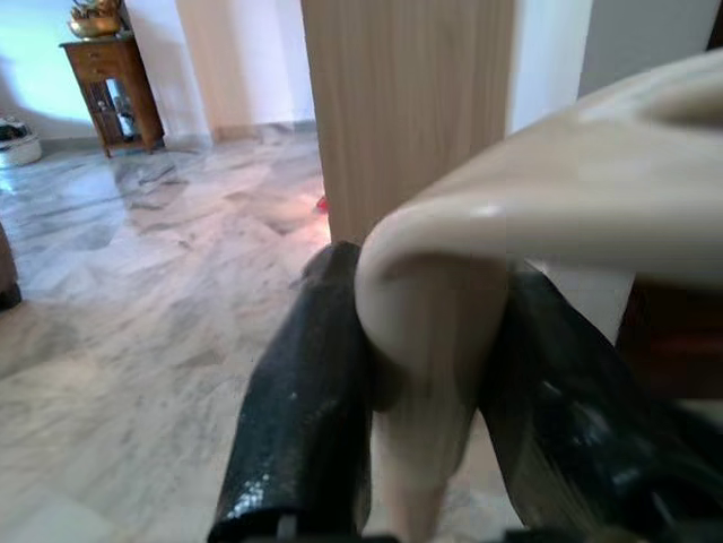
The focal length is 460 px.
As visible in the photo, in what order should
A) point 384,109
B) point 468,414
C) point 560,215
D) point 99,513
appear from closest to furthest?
1. point 560,215
2. point 468,414
3. point 99,513
4. point 384,109

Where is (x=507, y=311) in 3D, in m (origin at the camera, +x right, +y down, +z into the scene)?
(0.022, 0.007, 0.068)

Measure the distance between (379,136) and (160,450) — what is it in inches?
35.75

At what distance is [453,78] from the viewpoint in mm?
1081

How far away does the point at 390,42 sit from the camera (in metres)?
1.05

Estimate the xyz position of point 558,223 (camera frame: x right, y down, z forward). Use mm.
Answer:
(27, -6, 61)

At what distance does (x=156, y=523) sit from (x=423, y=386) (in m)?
1.02

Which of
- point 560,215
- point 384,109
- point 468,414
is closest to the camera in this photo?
point 560,215

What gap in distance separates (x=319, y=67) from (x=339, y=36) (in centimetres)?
8.4

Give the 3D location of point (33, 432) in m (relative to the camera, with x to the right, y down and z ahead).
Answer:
(-0.795, 0.406, 1.091)

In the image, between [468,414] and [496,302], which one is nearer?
[496,302]

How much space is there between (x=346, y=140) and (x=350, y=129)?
0.104ft

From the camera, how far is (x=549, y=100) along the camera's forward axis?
83.6 cm

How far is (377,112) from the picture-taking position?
113.4cm

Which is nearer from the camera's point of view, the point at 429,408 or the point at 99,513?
the point at 429,408

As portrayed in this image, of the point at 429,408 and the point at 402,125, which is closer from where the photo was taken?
the point at 429,408

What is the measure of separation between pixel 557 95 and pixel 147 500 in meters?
1.11

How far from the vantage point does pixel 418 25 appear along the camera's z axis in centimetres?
103.2

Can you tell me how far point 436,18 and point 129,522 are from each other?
123.5 cm

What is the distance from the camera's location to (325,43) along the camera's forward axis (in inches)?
42.01

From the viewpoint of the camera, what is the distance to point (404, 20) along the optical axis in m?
1.03

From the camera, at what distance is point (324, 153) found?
47.33 inches

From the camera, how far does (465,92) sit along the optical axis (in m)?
1.09
